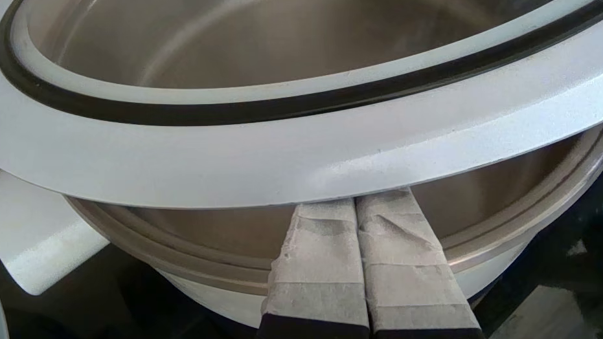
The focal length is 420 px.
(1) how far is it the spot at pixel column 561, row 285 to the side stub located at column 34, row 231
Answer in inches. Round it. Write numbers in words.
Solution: twelve inches
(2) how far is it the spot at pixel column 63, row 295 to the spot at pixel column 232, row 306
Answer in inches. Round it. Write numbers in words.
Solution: six inches
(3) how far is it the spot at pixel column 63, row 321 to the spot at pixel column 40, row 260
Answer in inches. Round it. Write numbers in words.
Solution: four inches
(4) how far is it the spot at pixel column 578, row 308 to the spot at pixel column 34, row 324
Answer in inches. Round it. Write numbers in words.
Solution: thirteen inches
